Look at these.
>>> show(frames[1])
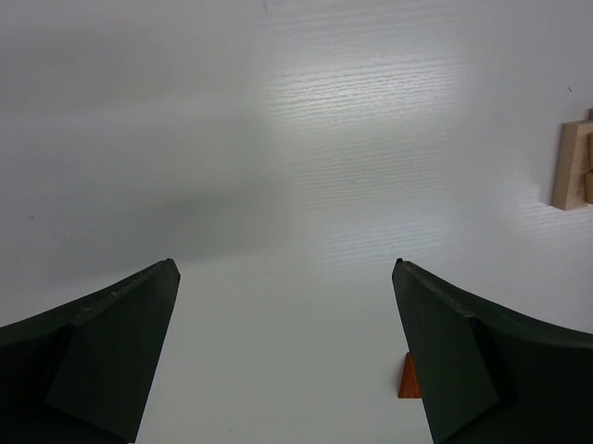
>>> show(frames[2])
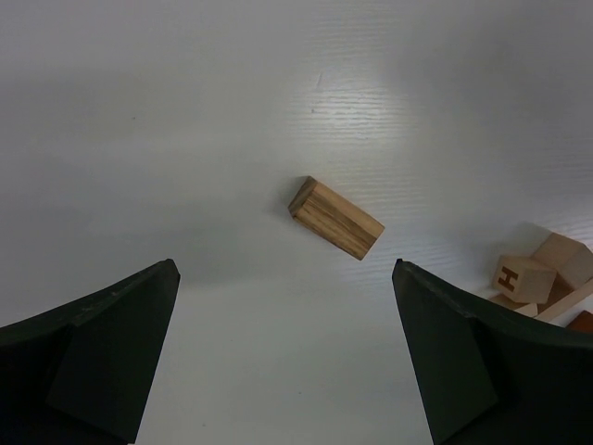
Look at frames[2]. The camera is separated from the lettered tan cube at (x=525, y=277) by 0.283 meters.
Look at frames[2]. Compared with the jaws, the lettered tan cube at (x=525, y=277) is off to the right.
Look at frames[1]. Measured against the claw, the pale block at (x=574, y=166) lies right.
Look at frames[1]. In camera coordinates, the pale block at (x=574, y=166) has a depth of 0.306 meters.
